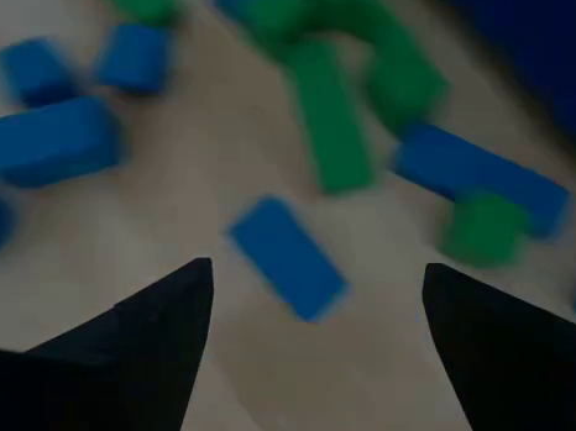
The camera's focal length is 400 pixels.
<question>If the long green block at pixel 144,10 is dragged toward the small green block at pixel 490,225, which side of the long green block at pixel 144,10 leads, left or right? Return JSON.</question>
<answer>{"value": "right"}</answer>
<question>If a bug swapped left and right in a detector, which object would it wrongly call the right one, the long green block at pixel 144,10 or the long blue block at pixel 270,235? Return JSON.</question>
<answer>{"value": "the long green block"}</answer>
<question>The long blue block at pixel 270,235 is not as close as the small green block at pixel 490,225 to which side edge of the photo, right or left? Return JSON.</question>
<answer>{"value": "right"}</answer>
